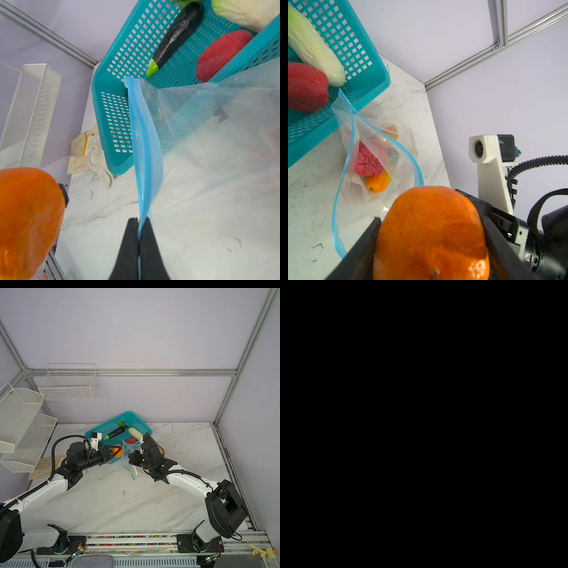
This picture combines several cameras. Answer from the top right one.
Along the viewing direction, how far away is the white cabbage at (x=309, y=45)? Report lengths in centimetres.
26.4 centimetres
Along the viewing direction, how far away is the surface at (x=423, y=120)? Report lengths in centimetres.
66.7 centimetres
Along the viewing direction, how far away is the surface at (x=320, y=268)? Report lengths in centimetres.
23.3 centimetres
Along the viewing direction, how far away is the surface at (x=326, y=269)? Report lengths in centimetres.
23.9 centimetres
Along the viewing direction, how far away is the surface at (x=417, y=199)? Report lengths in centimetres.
7.9 centimetres
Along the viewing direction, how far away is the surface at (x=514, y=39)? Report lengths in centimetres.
64.3 centimetres
